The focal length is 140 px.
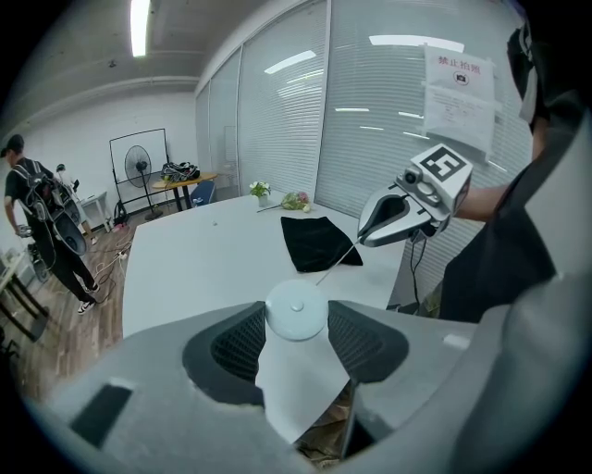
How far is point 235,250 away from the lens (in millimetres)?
458

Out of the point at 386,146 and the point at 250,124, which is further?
the point at 250,124

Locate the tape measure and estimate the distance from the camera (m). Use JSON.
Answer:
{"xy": [294, 310], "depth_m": 0.110}

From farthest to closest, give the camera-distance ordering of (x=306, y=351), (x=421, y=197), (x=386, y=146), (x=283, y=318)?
(x=386, y=146), (x=306, y=351), (x=421, y=197), (x=283, y=318)

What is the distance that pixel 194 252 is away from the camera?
426 millimetres

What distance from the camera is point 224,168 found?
1.795 meters

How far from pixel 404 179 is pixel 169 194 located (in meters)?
4.108

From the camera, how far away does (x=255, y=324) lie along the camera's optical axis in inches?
3.72

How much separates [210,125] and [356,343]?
2919 mm

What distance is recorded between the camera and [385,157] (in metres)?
0.579

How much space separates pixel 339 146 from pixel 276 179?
602 mm

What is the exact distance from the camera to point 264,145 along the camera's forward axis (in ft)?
3.624

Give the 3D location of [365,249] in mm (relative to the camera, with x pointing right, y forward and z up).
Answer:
(269, 514, -62)

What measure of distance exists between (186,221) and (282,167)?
0.787m

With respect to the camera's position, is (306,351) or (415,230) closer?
(415,230)

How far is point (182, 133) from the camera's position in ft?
7.373

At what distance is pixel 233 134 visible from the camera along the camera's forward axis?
1.368 m

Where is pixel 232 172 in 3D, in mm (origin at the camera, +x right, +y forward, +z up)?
(-843, 1655, 802)
